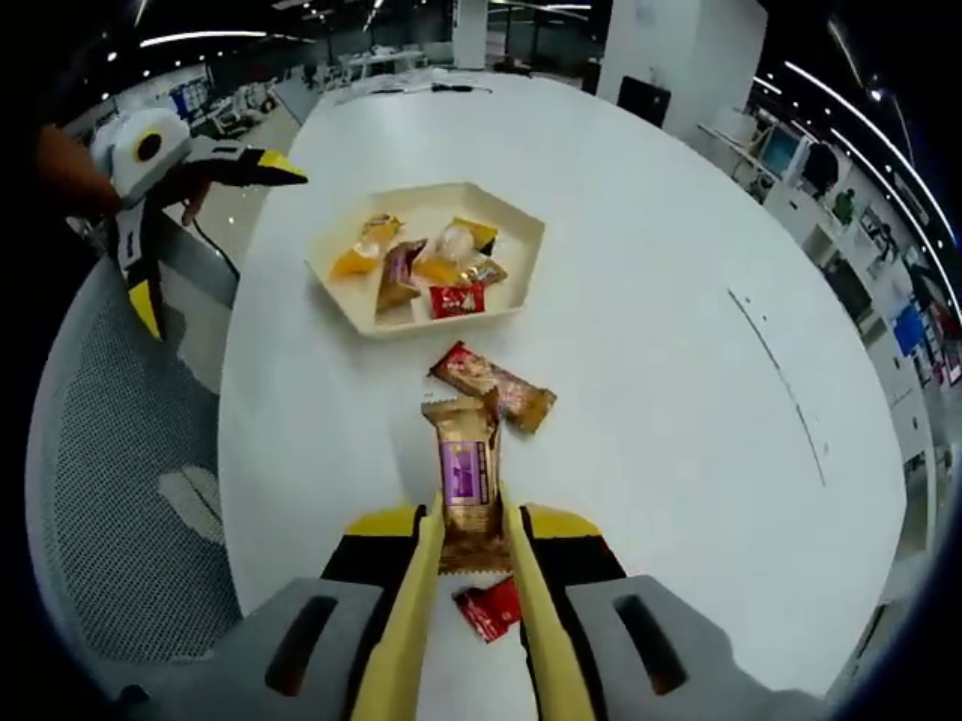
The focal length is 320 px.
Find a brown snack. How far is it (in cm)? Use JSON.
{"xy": [469, 371], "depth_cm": 21.9}
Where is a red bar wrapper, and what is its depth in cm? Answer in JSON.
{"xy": [462, 299], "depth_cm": 24.1}
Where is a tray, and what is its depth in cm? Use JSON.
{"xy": [426, 209], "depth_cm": 31.9}
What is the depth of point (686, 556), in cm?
16.4
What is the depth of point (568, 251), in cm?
31.3
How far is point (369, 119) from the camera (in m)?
0.574
